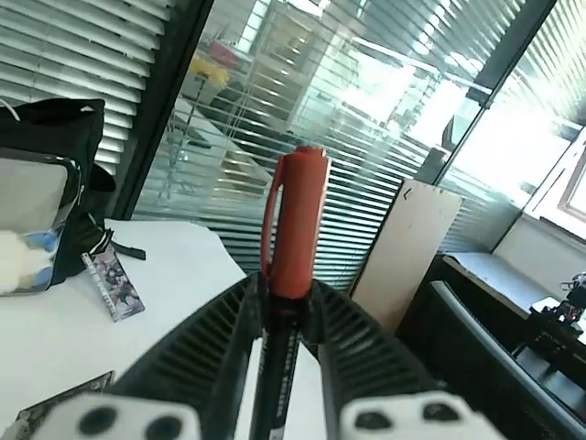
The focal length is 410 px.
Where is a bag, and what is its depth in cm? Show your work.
Location: (58, 202)
Edges: (57, 99), (57, 282)
Apparent size = 282 − 99 = 183 px
Actual size ≈ 22.3 cm
Distance = focal length × actual size ÷ apparent size = 410 × 22.3 ÷ 183 = 50.0 cm
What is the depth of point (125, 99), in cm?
65.0
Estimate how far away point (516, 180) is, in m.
1.631
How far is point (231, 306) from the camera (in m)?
0.113
